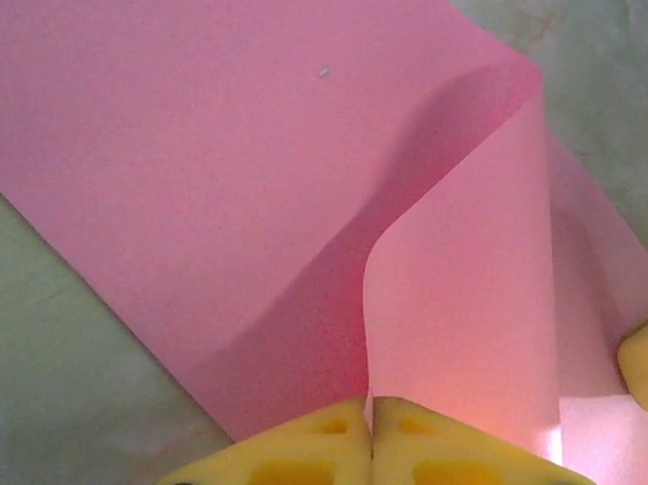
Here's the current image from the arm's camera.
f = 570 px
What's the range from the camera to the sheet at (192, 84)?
Roughly 10.3 cm
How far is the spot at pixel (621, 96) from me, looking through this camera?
Roughly 14.6 cm
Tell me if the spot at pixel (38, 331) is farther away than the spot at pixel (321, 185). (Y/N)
N
